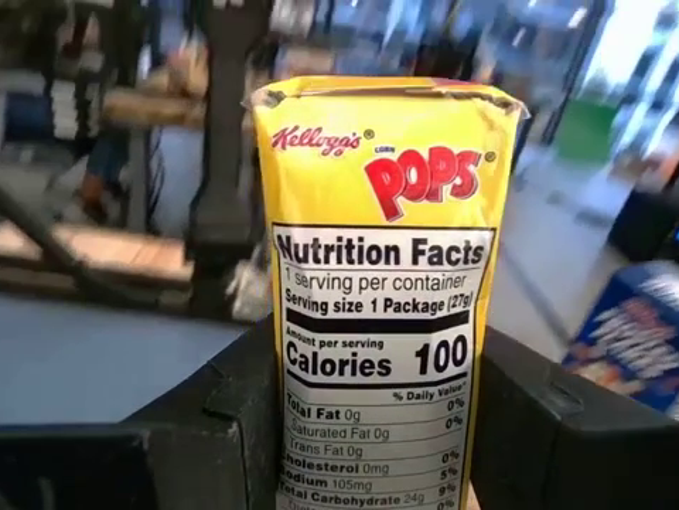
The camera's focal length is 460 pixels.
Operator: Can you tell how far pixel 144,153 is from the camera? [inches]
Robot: About 61.8 in.
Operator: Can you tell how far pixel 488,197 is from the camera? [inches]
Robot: About 2.6 in.
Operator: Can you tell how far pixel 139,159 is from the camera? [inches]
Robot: About 61.8 in.
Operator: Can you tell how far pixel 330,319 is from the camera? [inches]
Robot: About 2.7 in.
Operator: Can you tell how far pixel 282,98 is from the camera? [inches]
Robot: About 2.5 in.
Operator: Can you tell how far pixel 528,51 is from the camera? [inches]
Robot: About 161.4 in.
